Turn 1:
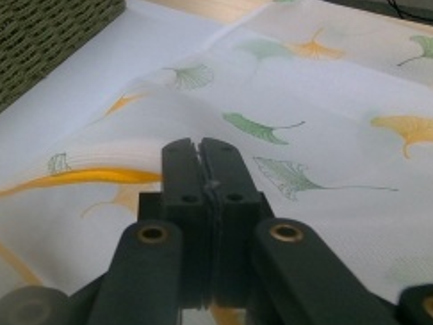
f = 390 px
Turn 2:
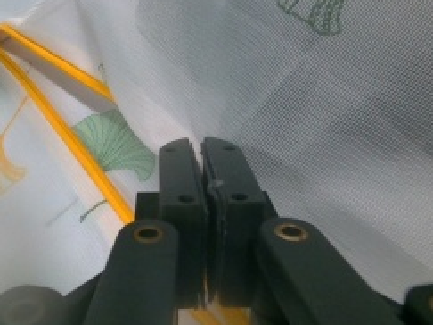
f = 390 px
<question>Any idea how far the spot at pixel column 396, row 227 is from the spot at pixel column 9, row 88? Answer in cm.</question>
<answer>19.9 cm</answer>
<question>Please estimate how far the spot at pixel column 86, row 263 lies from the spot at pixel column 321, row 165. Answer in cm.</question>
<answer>9.5 cm</answer>
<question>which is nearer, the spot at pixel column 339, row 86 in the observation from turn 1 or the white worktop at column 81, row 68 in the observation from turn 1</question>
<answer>the spot at pixel column 339, row 86 in the observation from turn 1</answer>
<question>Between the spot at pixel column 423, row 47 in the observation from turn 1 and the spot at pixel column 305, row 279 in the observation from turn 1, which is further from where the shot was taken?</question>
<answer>the spot at pixel column 423, row 47 in the observation from turn 1</answer>
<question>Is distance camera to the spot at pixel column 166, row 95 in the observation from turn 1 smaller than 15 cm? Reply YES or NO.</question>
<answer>NO</answer>
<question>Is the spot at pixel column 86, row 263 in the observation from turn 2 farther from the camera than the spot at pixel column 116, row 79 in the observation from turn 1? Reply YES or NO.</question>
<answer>NO</answer>
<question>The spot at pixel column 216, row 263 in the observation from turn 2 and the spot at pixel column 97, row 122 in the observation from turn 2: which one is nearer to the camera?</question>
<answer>the spot at pixel column 216, row 263 in the observation from turn 2</answer>
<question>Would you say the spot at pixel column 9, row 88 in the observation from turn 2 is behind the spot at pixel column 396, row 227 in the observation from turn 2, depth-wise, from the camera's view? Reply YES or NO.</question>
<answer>YES</answer>
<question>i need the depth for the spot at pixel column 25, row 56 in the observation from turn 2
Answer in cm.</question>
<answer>21.4 cm</answer>
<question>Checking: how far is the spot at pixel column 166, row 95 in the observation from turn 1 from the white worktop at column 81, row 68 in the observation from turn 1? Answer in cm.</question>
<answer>11.7 cm</answer>
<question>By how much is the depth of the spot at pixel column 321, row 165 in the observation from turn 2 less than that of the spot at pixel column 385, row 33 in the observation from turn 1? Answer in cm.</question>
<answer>24.1 cm</answer>
